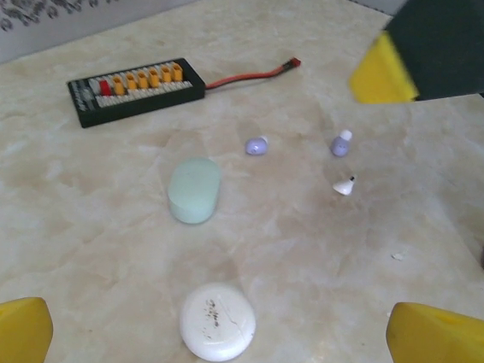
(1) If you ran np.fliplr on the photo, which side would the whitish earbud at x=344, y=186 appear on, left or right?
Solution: left
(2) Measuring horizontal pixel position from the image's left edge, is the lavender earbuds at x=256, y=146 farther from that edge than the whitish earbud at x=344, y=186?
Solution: no
